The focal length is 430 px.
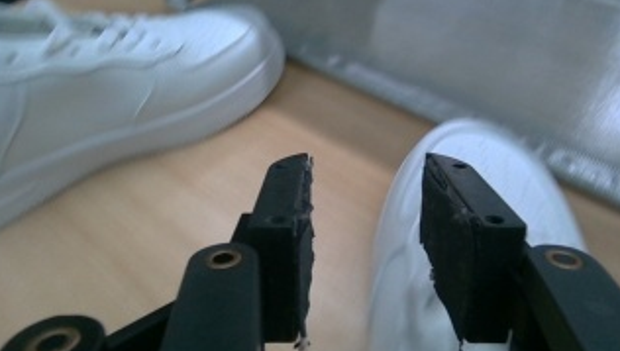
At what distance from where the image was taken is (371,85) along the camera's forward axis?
1.102 ft

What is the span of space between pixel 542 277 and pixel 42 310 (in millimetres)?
266

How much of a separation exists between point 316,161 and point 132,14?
291mm

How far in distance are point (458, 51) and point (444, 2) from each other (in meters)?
0.08

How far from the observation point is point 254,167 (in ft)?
0.98

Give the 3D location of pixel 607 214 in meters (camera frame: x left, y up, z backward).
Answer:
(-0.180, -0.024, -0.249)

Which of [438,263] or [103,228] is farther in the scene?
[103,228]

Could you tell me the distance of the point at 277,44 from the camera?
0.33 metres

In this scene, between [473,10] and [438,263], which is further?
[473,10]

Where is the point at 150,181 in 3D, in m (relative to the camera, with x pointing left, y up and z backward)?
(0.110, -0.004, -0.300)

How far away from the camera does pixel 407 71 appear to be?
34.9cm

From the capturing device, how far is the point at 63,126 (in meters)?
0.27

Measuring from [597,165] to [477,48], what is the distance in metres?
0.15

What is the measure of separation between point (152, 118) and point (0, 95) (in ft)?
0.27

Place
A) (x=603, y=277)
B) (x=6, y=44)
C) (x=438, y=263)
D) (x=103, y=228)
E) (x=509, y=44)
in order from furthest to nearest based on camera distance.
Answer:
(x=509, y=44) → (x=103, y=228) → (x=6, y=44) → (x=438, y=263) → (x=603, y=277)

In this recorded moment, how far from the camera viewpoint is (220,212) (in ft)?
0.91

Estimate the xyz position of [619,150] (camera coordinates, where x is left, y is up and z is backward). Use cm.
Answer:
(-20.9, 1.7, -27.7)

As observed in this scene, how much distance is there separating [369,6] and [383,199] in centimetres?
23.4

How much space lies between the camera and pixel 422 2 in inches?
16.30

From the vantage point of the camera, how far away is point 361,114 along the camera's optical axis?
1.061 feet

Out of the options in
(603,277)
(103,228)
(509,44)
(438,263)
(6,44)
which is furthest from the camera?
(509,44)

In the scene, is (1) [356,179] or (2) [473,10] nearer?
(1) [356,179]

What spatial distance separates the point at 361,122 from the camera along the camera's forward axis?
0.32m
